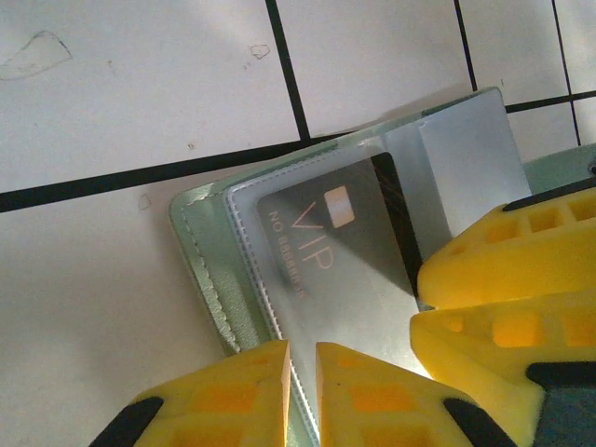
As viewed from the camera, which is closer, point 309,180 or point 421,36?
point 309,180

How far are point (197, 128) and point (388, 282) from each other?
0.07 meters

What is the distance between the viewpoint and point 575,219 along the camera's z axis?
0.336 ft

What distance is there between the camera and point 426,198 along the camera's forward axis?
127 millimetres

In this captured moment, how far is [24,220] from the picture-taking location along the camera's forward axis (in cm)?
7.6

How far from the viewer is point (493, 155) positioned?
14.6cm

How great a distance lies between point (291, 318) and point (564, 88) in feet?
0.74

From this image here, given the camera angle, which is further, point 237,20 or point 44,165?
point 237,20

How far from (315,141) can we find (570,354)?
0.277ft

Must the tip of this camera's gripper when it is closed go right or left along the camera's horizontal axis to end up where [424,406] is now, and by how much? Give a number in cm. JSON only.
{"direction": "right", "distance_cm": 2.0}

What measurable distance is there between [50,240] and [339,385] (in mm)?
67

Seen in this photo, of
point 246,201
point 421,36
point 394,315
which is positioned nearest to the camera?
point 246,201

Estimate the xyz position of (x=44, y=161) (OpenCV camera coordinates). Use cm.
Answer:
(-5.5, -1.4, 7.9)

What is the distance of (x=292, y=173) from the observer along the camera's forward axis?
10.1 cm

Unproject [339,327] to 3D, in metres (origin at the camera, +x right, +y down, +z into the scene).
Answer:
(0.012, 0.029, 0.105)

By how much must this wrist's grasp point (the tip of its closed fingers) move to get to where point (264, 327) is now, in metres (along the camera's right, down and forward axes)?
(-0.010, -0.008, 0.001)

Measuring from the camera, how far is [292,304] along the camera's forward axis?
9.8 centimetres

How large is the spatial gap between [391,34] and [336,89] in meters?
0.04

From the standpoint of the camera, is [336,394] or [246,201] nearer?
[336,394]

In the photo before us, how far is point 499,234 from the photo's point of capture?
11.8cm

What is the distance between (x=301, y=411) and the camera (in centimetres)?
9.8

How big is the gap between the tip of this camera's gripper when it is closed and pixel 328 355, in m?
0.01

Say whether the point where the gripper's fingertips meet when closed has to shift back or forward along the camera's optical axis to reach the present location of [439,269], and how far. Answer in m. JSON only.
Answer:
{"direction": "forward", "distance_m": 0.023}

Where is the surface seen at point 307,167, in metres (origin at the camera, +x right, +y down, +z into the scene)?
(0.003, -0.016, 0.103)

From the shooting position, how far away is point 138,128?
0.09 meters

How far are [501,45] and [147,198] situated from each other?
0.607ft

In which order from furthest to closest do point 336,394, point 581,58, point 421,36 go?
1. point 581,58
2. point 421,36
3. point 336,394
